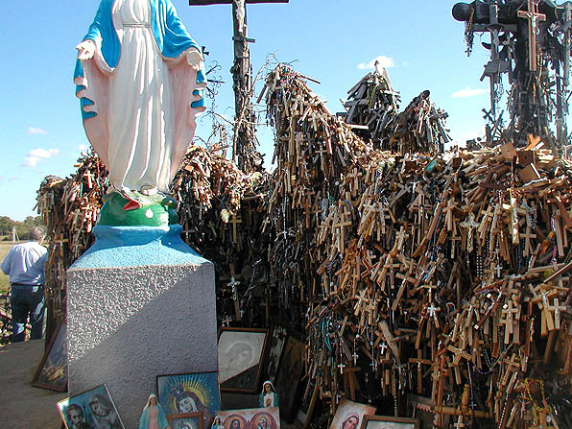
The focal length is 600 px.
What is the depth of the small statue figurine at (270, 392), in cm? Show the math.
Edges: (268, 380), (268, 407)
Actual size ~ 20.7 cm
Size in the image = 407 - 380 = 27 px
Depth = focal length * actual size / size in the image = 600 * 20.7 / 27 = 460.0 cm
